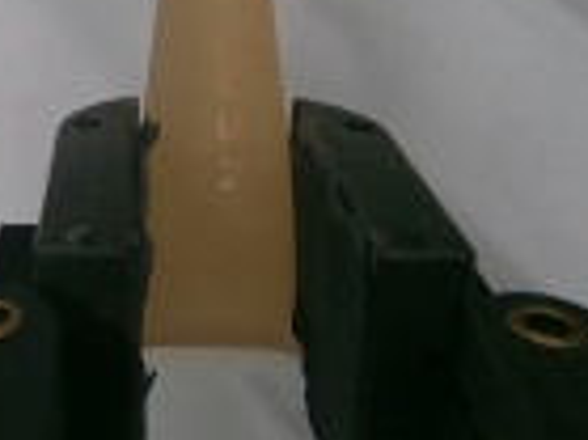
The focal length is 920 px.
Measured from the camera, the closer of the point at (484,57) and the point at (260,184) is the point at (260,184).
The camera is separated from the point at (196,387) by 13.8 centimetres.
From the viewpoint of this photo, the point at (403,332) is 7.4 centimetres away.
